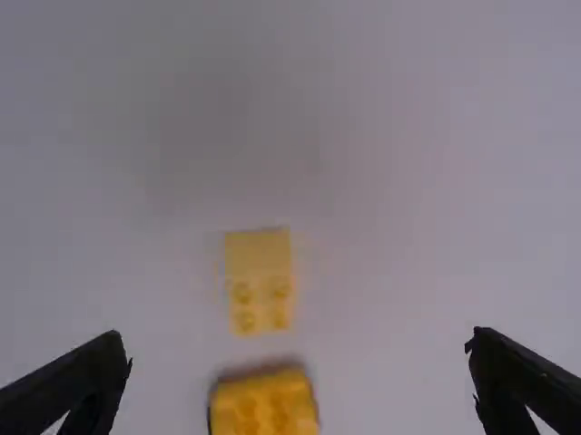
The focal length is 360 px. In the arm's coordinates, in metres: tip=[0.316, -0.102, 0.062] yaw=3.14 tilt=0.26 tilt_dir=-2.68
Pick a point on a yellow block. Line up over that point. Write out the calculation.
Yellow block: at (259, 282)
Where the gripper would land: (258, 232)
Gap right in the picture ≈ -0.003 m
Gap up in the picture ≈ -0.019 m
Picture right, in the arm's axes = (cos(yaw), sin(yaw)) = (cos(3.14), sin(3.14)) = (-1.000, 0.002)
Picture up, in the arm's axes = (-sin(yaw), cos(yaw)) = (-0.002, -1.000)
Move = gap right * picture right + gap up * picture up = -0.003 * (-1.000, 0.002) + (-0.019) * (-0.002, -1.000) = (0.003, 0.019) m
Target = tip + move = (0.316, -0.102) + (0.003, 0.019) = (0.319, -0.083) m
Length of the move = sqrt(0.003^2 + 0.019^2) = 0.019 m
Lined up before moving (within 0.02 m)? 0.019 < 0.02, so yes
